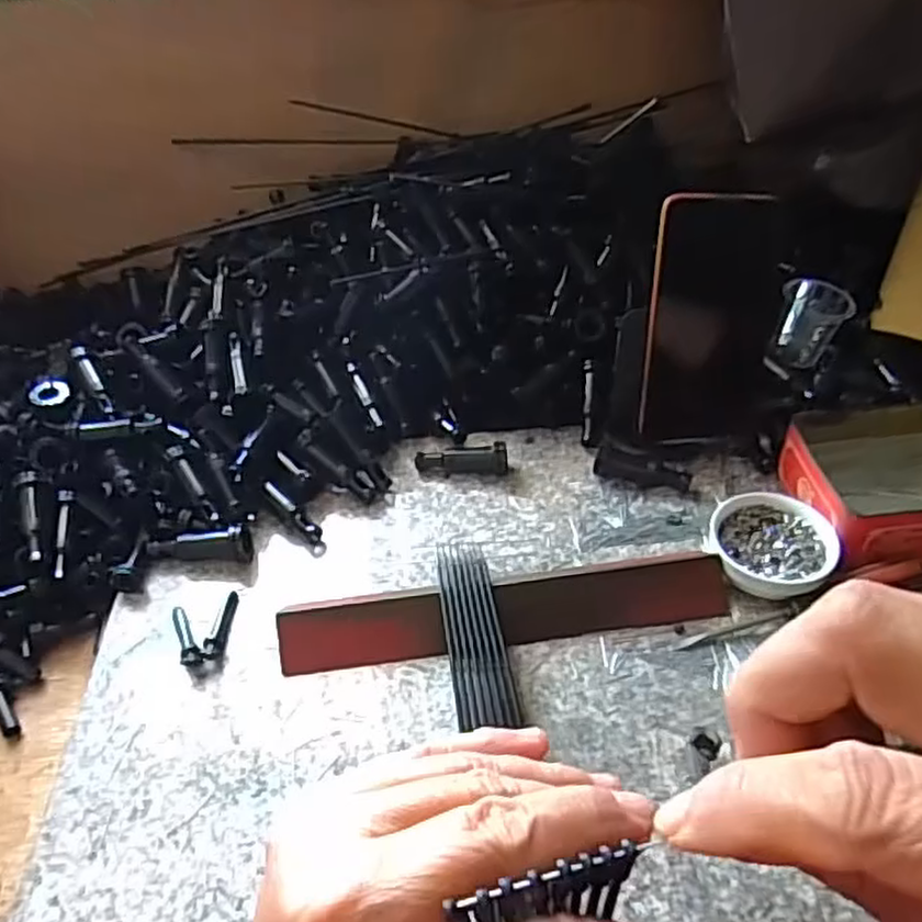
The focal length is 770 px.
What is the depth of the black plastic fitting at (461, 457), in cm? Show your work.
Edge pixels: (415, 469), (507, 457)
True span ≈ 6.6 cm
Span in pixels = √((507 − 415)² + (469 − 457)²) = 93 px
Distance = focal length × true span ÷ span in pixels = 770 × 6.6 ÷ 93 = 54.6 cm
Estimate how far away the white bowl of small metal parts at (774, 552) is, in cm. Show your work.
Edge pixels: (708, 546), (841, 546)
True span ≈ 8.1 cm
Span in pixels = 841 − 708 = 133 px
Distance = focal length × true span ÷ span in pixels = 770 × 8.1 ÷ 133 = 46.9 cm
